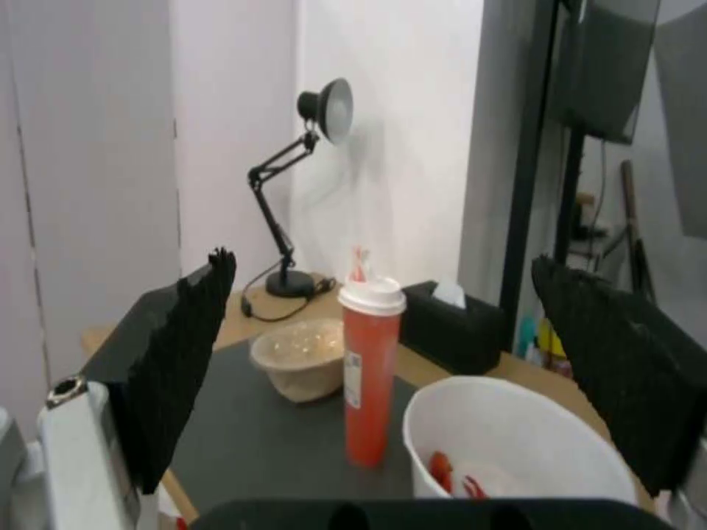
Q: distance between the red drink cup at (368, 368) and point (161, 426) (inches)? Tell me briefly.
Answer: The red drink cup at (368, 368) and point (161, 426) are 15.5 inches apart.
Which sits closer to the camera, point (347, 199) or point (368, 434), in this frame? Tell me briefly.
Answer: Of the two, point (347, 199) and point (368, 434), the one nearest the camera is point (368, 434).
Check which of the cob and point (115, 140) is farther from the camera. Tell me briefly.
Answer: The camera can't see the cob from here.
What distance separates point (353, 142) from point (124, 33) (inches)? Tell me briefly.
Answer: From point (353, 142) to point (124, 33) it is 28.9 inches.
